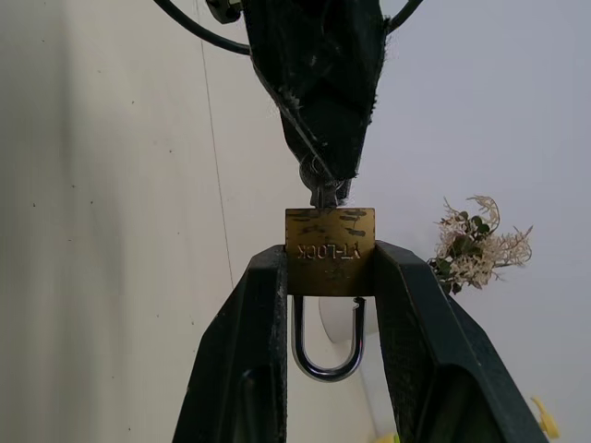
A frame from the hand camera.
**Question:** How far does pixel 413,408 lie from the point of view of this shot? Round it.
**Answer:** The depth is 7 centimeters.

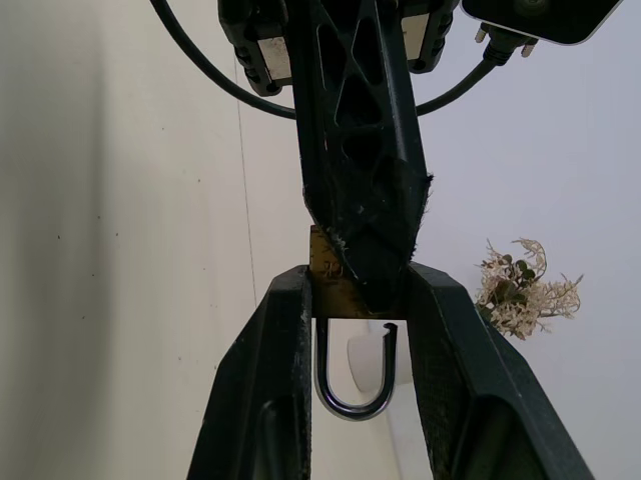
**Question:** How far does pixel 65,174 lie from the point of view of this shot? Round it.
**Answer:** The depth is 19 centimeters.

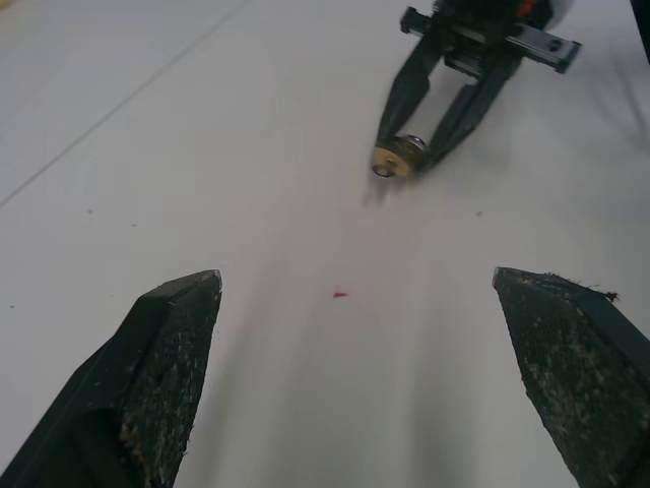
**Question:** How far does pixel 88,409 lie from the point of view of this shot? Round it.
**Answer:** The depth is 6 centimeters.

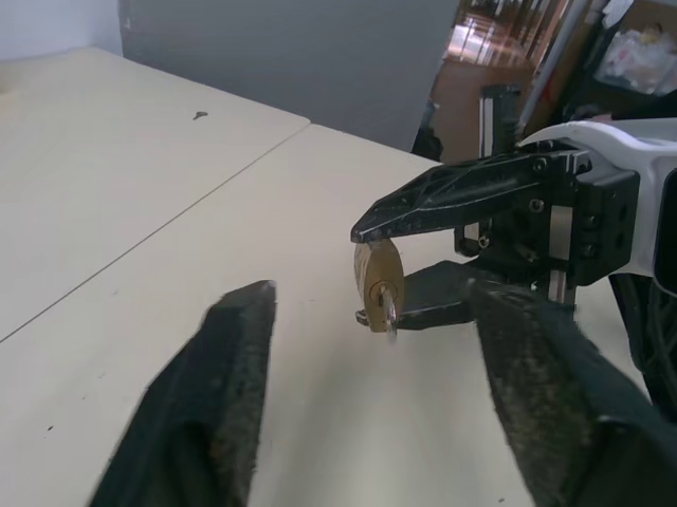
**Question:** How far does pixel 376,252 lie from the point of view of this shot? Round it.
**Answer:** The depth is 12 centimeters.

